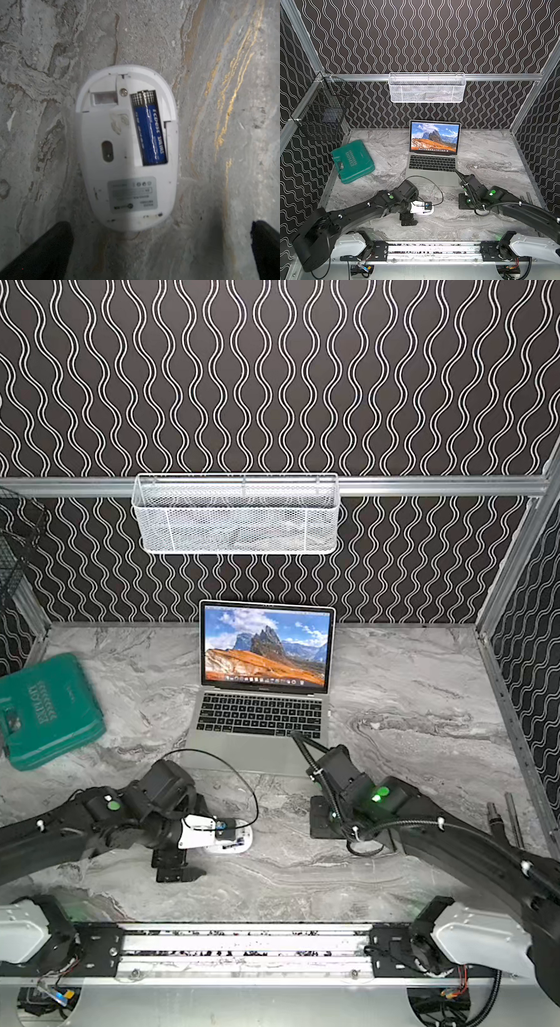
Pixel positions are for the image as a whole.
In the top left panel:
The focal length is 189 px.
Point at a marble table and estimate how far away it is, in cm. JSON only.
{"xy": [276, 113], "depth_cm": 12.6}
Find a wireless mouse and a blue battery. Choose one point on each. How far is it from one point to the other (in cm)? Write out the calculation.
Wireless mouse: pixel (123, 163), depth ≈ 11.1 cm
Blue battery: pixel (149, 128), depth ≈ 10.9 cm
Gap in the image plane ≈ 2.4 cm
Depth gap = 11.1 - 10.9 = 0.2 cm
Straight-line distance = √(gap in the image plane² + depth gap²) = √(2.4² + 0.2²) = 2.4 cm
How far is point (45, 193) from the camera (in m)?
0.146
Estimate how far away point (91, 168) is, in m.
0.110
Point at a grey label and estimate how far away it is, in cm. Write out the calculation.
Position in the image: (132, 194)
Opposite edges: (108, 198), (156, 192)
Span in pixels = √((156 - 108)² + (198 - 192)²) = 48 px
Physical span ≈ 2.9 cm
Distance = focal length · physical span / span in pixels = 189 · 2.9 / 48 = 11.4 cm
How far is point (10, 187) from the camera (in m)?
0.150
